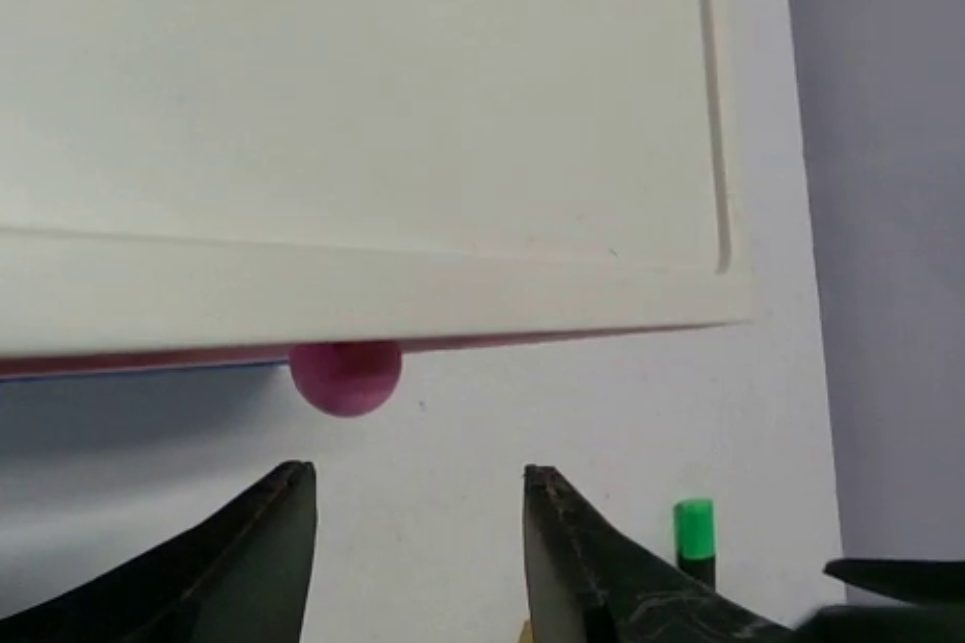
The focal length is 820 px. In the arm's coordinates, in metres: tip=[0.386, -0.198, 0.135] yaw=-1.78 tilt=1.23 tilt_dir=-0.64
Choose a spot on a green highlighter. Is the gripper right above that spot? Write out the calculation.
Green highlighter: pixel (695, 517)
Where the gripper would land: (95, 491)
Gap right in the image ≈ 0.356 m
Gap up in the image ≈ -0.007 m
Image right, in the arm's axes = (cos(yaw), sin(yaw)) = (cos(-1.78), sin(-1.78)) = (-0.208, -0.978)
Image up, in the arm's axes = (-sin(yaw), cos(yaw)) = (0.978, -0.208)
Move = gap right * image right + gap up * image up = 0.356 * (-0.208, -0.978) + (-0.007) * (0.978, -0.208) = (-0.081, -0.347) m
Goal = tip + move = (0.386, -0.198) + (-0.081, -0.347) = (0.305, -0.545) m
Distance to move = sqrt((-0.081)^2 + (-0.347)^2) = 0.356 m
Lined up (within 0.02 m)? 0.356 >= 0.02, so no
